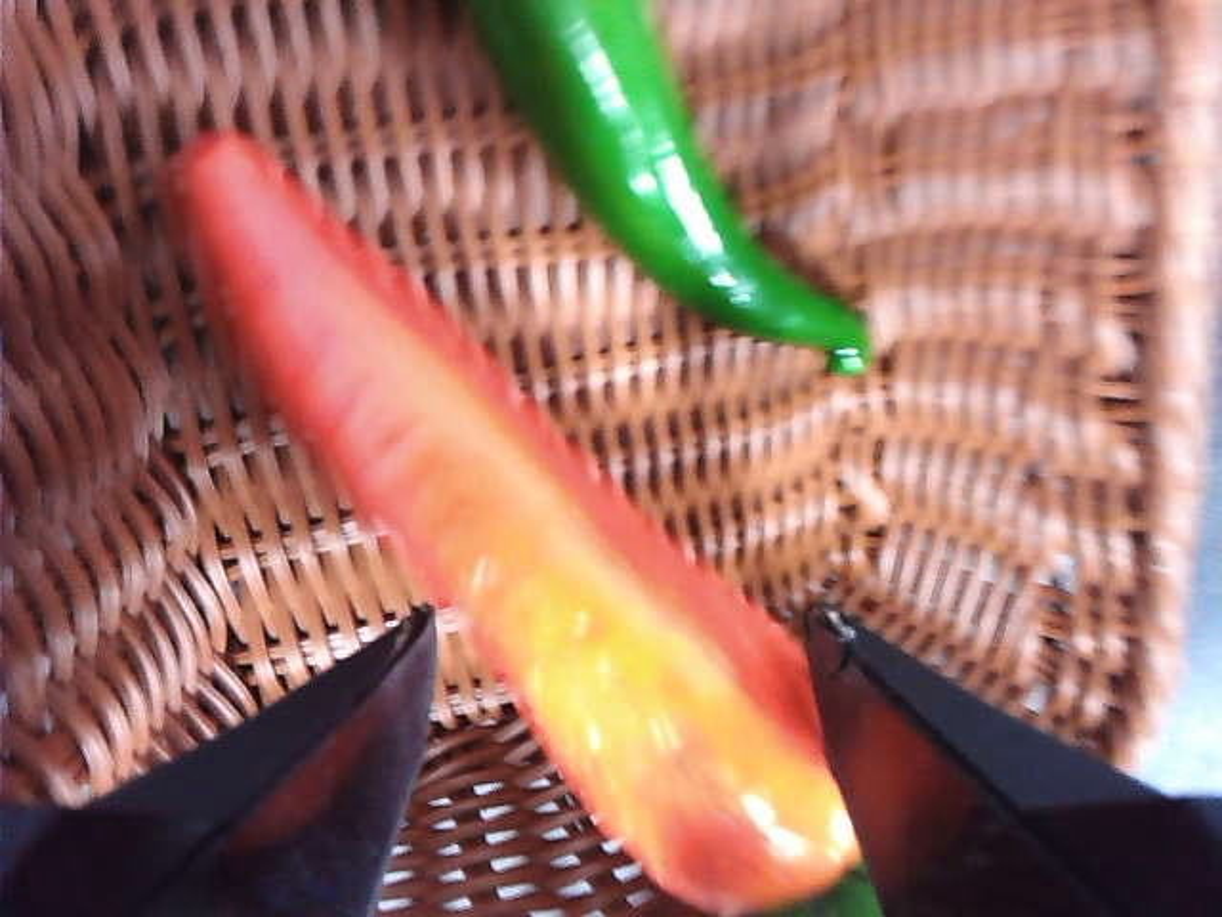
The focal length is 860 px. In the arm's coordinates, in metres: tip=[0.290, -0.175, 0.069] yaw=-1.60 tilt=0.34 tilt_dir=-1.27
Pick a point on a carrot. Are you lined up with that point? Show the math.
Carrot: at (516, 574)
Going straight down, the gripper lands at: (632, 668)
Error right in the picture ~ -0.015 m
Error up in the picture ~ 0.015 m
Picture right, in the arm's axes = (cos(yaw), sin(yaw)) = (cos(-1.60), sin(-1.60)) = (-0.029, -1.000)
Picture up, in the arm's axes = (-sin(yaw), cos(yaw)) = (1.000, -0.029)
Move = error right * picture right + error up * picture up = -0.015 * (-0.029, -1.000) + 0.015 * (1.000, -0.029) = (0.015, 0.015) m
New position = tip + move = (0.290, -0.175) + (0.015, 0.015) = (0.305, -0.160) m
Distance to move = sqrt(0.015**2 + 0.015**2) = 0.021 m
Lined up (within 0.02 m)? 0.021 >= 0.02, so no
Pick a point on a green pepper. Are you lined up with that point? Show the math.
Green pepper: at (650, 172)
Going straight down, the gripper lands at: (632, 668)
Error right in the picture ~ 0.015 m
Error up in the picture ~ 0.069 m
Picture right, in the arm's axes = (cos(yaw), sin(yaw)) = (cos(-1.60), sin(-1.60)) = (-0.029, -1.000)
Picture up, in the arm's axes = (-sin(yaw), cos(yaw)) = (1.000, -0.029)
Move = error right * picture right + error up * picture up = 0.015 * (-0.029, -1.000) + 0.069 * (1.000, -0.029) = (0.069, -0.017) m
New position = tip + move = (0.290, -0.175) + (0.069, -0.017) = (0.359, -0.192) m
Distance to move = sqrt(0.069**2 + (-0.017)**2) = 0.071 m
Lined up (within 0.02 m)? 0.071 >= 0.02, so no
